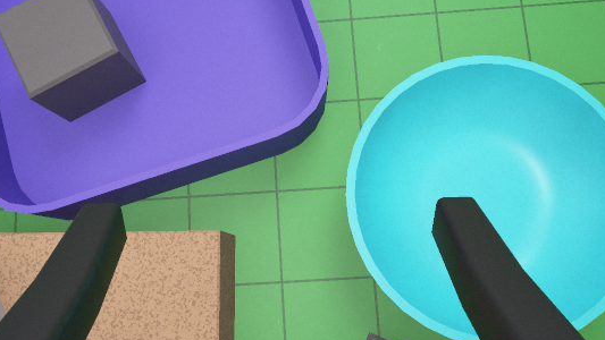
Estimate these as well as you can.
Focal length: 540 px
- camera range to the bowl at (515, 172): 0.209 m
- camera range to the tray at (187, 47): 0.221 m
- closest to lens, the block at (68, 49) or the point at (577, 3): The block at (68, 49)
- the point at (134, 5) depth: 0.224 m
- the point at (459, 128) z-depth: 0.211 m
